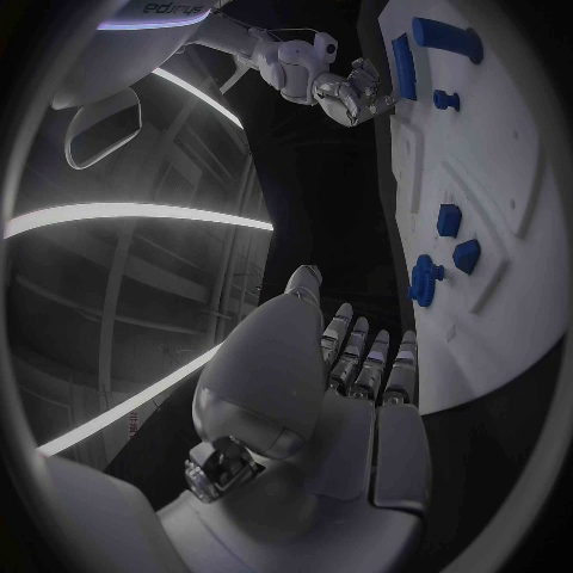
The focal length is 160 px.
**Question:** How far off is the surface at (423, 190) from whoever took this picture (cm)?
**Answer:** 16.9 cm.

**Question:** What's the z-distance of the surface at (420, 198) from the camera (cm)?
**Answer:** 18.1 cm.

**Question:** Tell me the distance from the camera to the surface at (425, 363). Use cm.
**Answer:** 17.1 cm.

